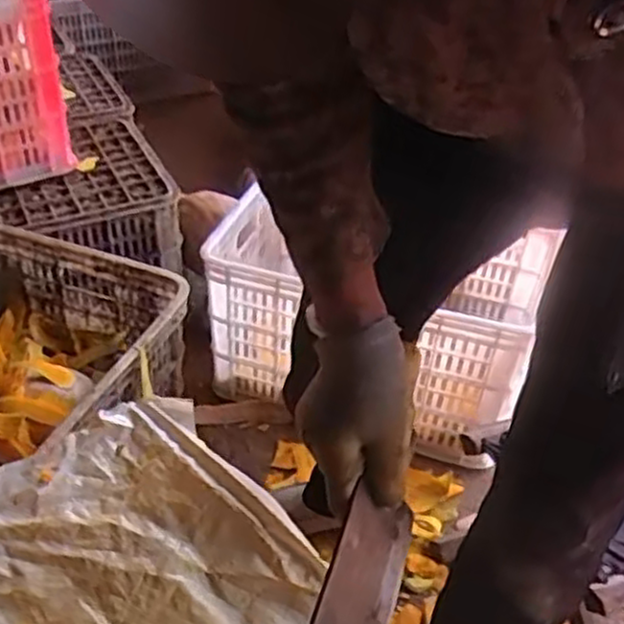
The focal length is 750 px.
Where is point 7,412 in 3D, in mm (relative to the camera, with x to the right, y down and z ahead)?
(-399, 131, 939)

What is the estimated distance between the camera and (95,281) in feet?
4.02

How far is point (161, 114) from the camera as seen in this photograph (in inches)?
87.57

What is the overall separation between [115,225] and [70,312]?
0.563 ft

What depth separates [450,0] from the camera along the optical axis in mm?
273

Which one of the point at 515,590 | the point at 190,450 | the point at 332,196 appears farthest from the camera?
the point at 190,450

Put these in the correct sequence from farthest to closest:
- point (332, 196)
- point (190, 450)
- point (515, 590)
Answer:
point (190, 450) → point (515, 590) → point (332, 196)

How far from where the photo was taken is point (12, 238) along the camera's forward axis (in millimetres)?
1205

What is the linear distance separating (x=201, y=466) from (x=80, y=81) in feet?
4.28

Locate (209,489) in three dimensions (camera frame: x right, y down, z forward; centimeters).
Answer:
(-9.8, 16.7, 68.1)

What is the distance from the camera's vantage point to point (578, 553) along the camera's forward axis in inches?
24.21

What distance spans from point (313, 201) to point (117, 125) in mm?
1171

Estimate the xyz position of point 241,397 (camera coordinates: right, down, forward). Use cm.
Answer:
(-12.8, 15.4, 130.9)

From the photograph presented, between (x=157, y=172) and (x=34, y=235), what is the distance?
0.30 meters

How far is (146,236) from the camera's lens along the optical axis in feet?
4.38

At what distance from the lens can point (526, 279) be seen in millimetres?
1403

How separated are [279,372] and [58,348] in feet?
1.23

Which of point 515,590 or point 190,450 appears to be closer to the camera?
point 515,590

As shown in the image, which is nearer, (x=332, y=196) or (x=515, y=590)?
(x=332, y=196)

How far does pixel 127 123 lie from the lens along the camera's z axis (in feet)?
5.19

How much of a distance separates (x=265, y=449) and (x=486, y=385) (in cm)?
38.7

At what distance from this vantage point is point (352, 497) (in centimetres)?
49.2
